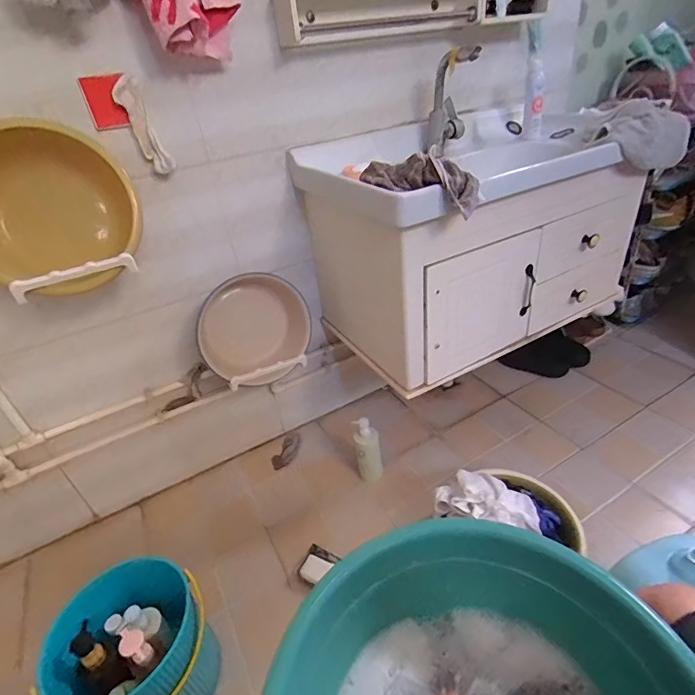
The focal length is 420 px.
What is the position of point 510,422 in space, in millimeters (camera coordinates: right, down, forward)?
(542, 248, 1396)

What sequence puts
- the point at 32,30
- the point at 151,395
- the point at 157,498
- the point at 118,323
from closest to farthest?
1. the point at 32,30
2. the point at 118,323
3. the point at 151,395
4. the point at 157,498

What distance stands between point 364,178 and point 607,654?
79.5 centimetres

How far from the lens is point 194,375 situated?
1170 millimetres

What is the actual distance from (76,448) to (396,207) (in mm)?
1029

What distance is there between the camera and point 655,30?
3.958 ft

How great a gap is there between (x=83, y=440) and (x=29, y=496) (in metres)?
0.233

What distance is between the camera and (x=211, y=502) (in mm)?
1252

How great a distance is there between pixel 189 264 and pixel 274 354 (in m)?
0.327

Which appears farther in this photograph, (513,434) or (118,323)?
(513,434)

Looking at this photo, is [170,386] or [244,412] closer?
[170,386]

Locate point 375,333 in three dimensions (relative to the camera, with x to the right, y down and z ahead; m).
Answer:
(0.067, -0.035, 1.024)

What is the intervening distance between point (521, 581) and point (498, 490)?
1.429 ft

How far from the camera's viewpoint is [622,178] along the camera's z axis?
101.6 cm

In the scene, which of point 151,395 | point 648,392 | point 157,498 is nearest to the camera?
point 151,395

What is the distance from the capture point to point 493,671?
1.780ft

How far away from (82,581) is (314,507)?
61.0 cm

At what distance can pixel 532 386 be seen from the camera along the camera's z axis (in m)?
1.543

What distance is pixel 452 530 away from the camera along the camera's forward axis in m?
0.544

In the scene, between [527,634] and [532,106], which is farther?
[532,106]

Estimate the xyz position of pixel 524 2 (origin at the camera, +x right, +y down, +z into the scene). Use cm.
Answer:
(45.3, -88.1, 107.4)

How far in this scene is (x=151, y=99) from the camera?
846 millimetres

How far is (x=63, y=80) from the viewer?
0.789 meters
